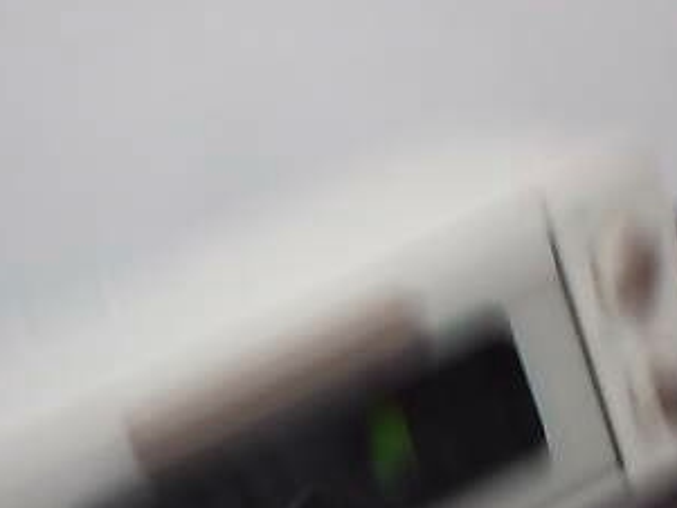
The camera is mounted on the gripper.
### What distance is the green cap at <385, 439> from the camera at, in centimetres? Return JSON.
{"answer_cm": 47.5}

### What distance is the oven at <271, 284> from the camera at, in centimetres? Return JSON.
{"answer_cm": 47.7}

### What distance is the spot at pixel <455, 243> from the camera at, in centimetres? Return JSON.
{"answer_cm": 45.5}

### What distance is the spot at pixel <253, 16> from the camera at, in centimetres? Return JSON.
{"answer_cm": 77.9}

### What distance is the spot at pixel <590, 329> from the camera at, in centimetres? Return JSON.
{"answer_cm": 49.1}

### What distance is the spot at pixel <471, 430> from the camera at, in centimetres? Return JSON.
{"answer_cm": 48.7}

